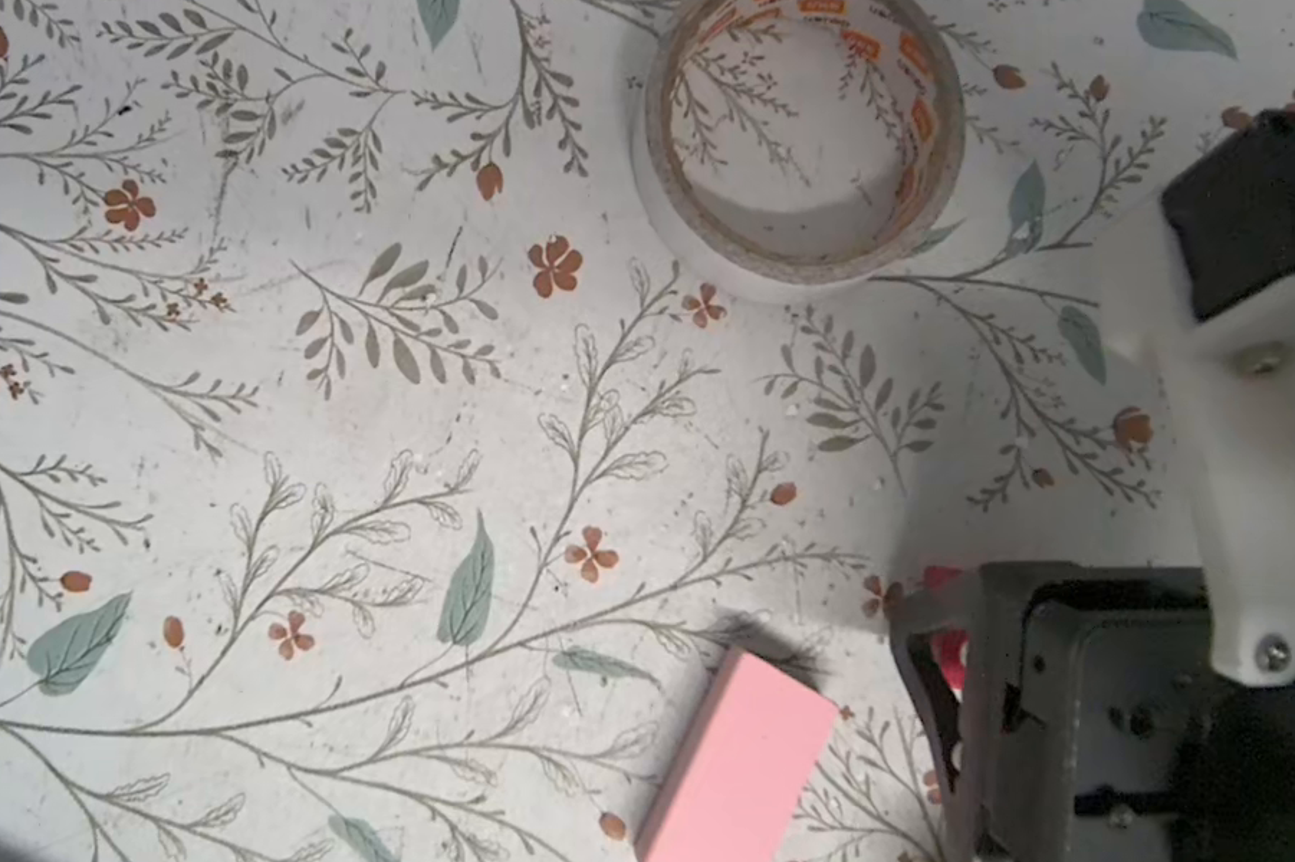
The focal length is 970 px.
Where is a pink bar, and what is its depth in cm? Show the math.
Pixel: (739, 788)
Edges: (676, 759), (792, 814)
Size in the image = √((792 - 676)² + (814 - 759)²) = 128 px
Physical size ≈ 3.3 cm
Distance = focal length · physical size / size in the image = 970 · 3.3 / 128 = 25.0 cm
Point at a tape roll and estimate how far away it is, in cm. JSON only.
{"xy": [796, 267], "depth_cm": 26.4}
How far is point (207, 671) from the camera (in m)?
0.272
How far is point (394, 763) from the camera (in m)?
0.269
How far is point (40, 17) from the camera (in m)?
0.297
